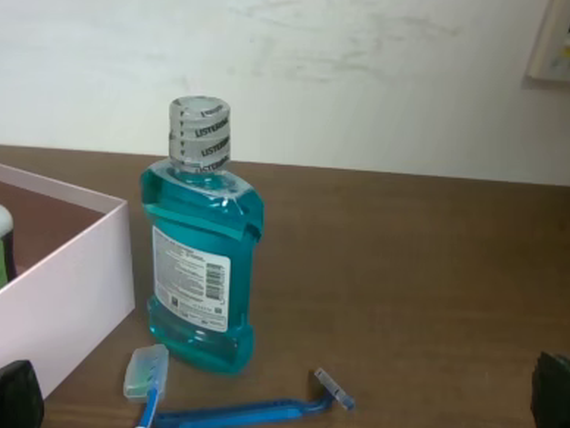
### Camera distance of the bare white wall at (318,37)?
About 55.6 cm.

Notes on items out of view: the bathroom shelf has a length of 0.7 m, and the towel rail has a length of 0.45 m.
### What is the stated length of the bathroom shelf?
The stated length of the bathroom shelf is 0.7 m.

### Let me know the depth of the spot at (409,184).
62.2 cm or so.

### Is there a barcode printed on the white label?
Yes, a barcode is printed on the white label.

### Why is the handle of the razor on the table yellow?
It is blue, not yellow.

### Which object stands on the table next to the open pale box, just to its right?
The mouthwash bottle stands next to the open pale box.

### Give me the depth of the spot at (122,328).
Roughly 34.2 cm.

